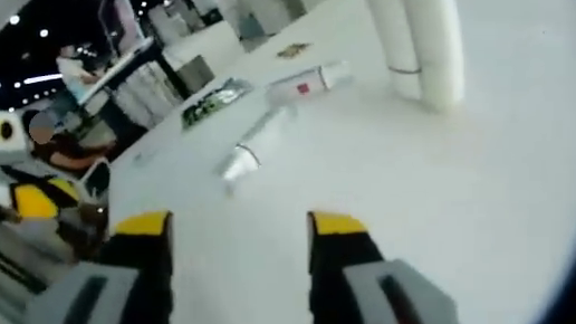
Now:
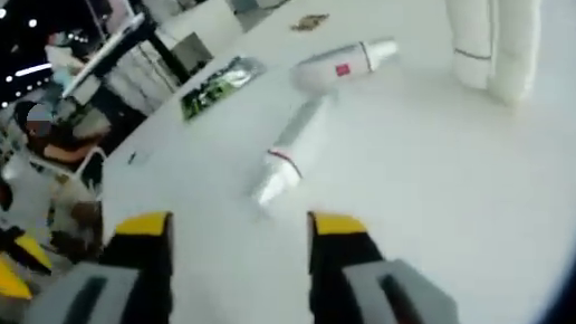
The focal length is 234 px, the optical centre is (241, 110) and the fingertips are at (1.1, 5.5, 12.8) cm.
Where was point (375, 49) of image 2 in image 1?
[331, 71]
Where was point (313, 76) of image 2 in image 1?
[280, 94]
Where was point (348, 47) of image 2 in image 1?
[311, 70]
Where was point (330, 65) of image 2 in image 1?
[294, 85]
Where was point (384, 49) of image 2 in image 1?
[339, 71]
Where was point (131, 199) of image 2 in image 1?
[135, 198]
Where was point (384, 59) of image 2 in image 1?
[339, 80]
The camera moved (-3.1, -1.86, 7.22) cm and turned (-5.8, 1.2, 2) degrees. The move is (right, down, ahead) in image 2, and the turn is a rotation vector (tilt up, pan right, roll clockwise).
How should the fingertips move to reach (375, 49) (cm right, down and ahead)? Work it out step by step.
Same point in image 1: (331, 71)
Lens distortion: too large to triangulate
Depth ≈ 20.7 cm
Right of the camera ≈ 13.9 cm
Down from the camera ≈ -6.2 cm
Offset = (right, down, depth) − fingertips = (13.9, -6.2, 20.7) − (1.1, 5.5, 12.8) = (12.8, -11.7, 7.9) cm
Would the fingertips close on that exact spot? no
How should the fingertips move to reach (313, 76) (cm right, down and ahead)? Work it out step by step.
Same point in image 1: (280, 94)
Lens distortion: small
Corrected for the turn = (280, 94) rotated by (5.8, -1.2, -2) degrees = (274, 69)
Parallax in x = 274 − 313 = -39 px
Pixels from centre = 274 − 241 = 33 px
Depth = (focal length × move right − pixels from centre × move ahead) / parallax = (234 × (-3.1) − 33 × 7.22) / (-39) = (-725.4 − 238.26) / (-39) = -963.66 / (-39) = 24.7 cm
Right of the camera ≈ 7.9 cm
Down from the camera ≈ -3.7 cm
Offset = (right, down, depth) − fingertips = (7.9, -3.7, 24.7) − (1.1, 5.5, 12.8) = (6.8, -9.2, 11.9) cm
Would the fingertips close on that exact spot? no
